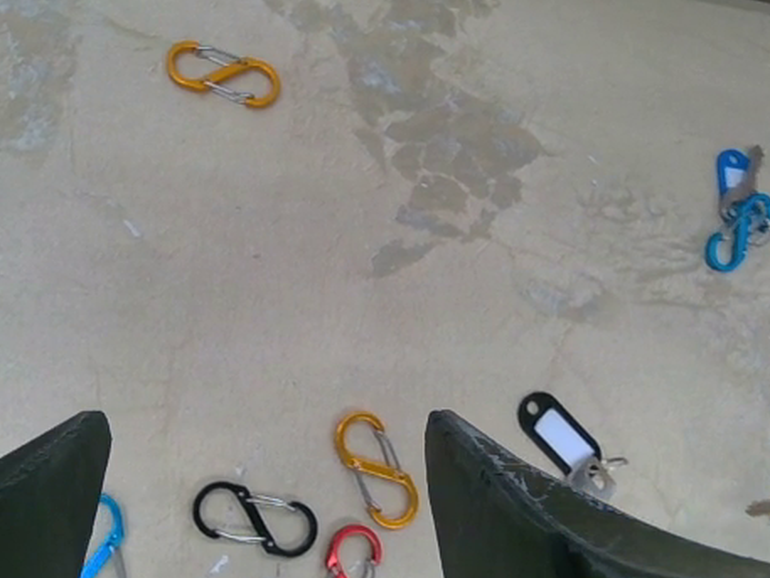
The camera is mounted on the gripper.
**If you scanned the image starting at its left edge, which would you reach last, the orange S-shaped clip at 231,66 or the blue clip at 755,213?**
The blue clip.

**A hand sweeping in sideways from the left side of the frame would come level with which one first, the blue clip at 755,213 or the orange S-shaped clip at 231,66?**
The orange S-shaped clip.

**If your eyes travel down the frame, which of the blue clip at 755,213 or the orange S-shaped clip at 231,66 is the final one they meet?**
The blue clip.

